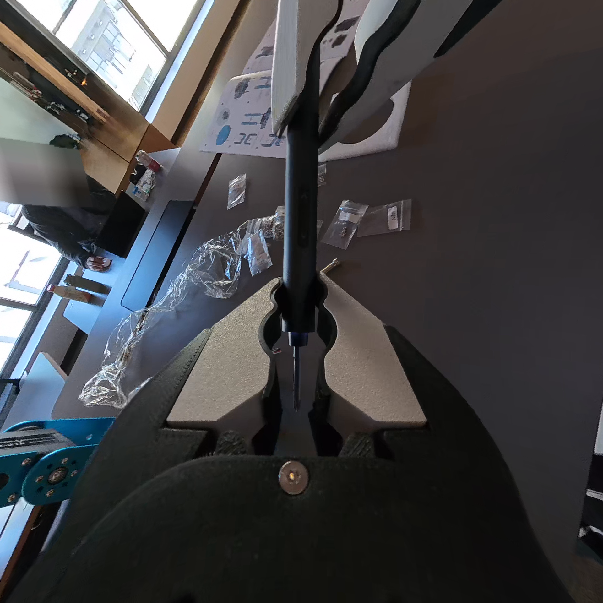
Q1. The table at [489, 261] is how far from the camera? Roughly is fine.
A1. 24 cm

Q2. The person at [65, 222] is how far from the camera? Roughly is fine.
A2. 161 cm

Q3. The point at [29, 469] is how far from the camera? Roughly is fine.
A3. 12 cm

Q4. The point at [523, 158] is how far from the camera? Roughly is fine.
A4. 25 cm

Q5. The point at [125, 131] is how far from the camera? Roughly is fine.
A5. 241 cm

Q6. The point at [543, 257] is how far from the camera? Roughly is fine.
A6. 22 cm

